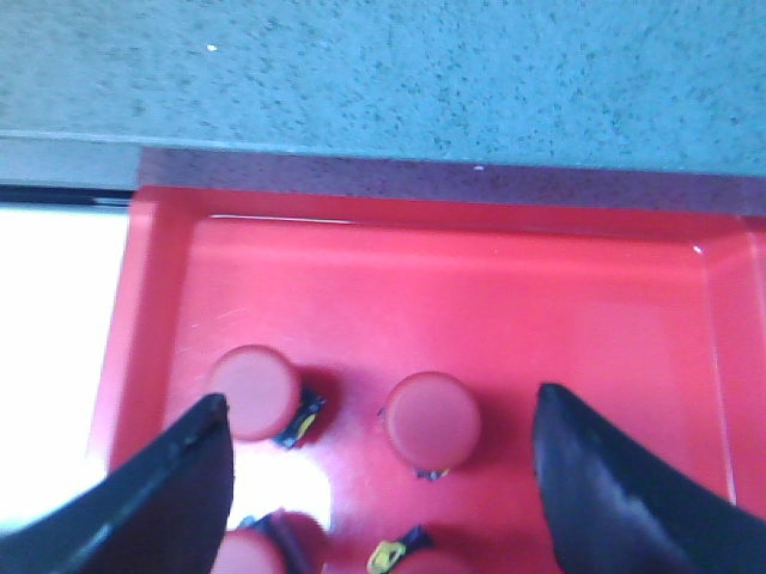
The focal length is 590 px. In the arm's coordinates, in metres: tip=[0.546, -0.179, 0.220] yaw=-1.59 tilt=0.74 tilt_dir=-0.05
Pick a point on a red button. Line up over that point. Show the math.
Red button: at (259, 382)
Going straight down, the gripper lands at: (385, 482)
Offset right in the picture ~ -0.050 m
Offset up in the picture ~ 0.033 m
Picture right, in the arm's axes = (cos(yaw), sin(yaw)) = (cos(-1.59), sin(-1.59)) = (-0.019, -1.000)
Picture up, in the arm's axes = (-sin(yaw), cos(yaw)) = (1.000, -0.019)
Move = offset right * picture right + offset up * picture up = -0.050 * (-0.019, -1.000) + 0.033 * (1.000, -0.019) = (0.034, 0.049) m
Target = tip + move = (0.546, -0.179) + (0.034, 0.049) = (0.580, -0.130) m
Distance to move = sqrt(0.034**2 + 0.049**2) = 0.060 m
Lined up before moving (within 0.02 m)? 0.060 >= 0.02, so no
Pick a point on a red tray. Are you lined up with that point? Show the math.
Red tray: at (634, 307)
Going straight down, the gripper lands at: (385, 482)
Offset right in the picture ~ 0.134 m
Offset up in the picture ~ 0.086 m
Picture right, in the arm's axes = (cos(yaw), sin(yaw)) = (cos(-1.59), sin(-1.59)) = (-0.019, -1.000)
Picture up, in the arm's axes = (-sin(yaw), cos(yaw)) = (1.000, -0.019)
Move = offset right * picture right + offset up * picture up = 0.134 * (-0.019, -1.000) + 0.086 * (1.000, -0.019) = (0.083, -0.136) m
Target = tip + move = (0.546, -0.179) + (0.083, -0.136) = (0.629, -0.315) m
Distance to move = sqrt(0.083**2 + (-0.136)**2) = 0.159 m
Lined up (within 0.02 m)? 0.159 >= 0.02, so no
